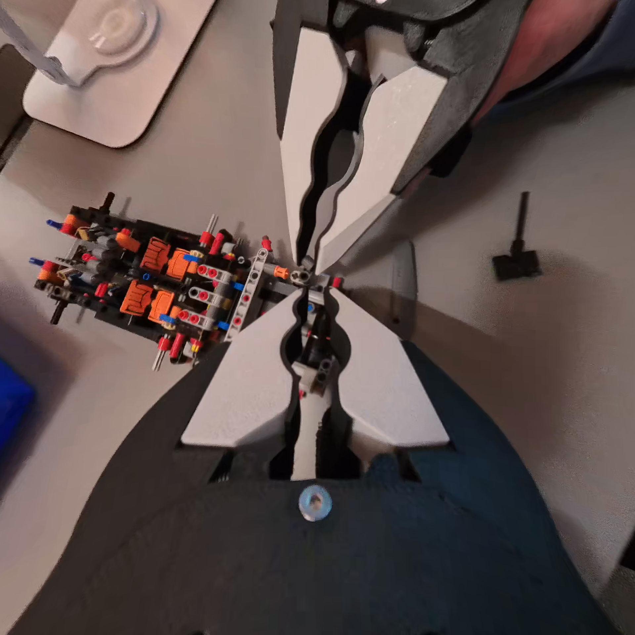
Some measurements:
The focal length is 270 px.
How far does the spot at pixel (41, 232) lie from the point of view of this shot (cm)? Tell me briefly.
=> About 25.4 cm.
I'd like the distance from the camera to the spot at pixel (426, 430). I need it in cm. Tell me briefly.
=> Depth: 6.6 cm.
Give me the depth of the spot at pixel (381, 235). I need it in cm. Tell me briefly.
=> Looks like 19.3 cm.
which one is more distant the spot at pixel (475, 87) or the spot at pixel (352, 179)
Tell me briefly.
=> Looks like the spot at pixel (352, 179).
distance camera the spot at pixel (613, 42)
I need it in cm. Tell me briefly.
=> 13.1 cm from the camera.
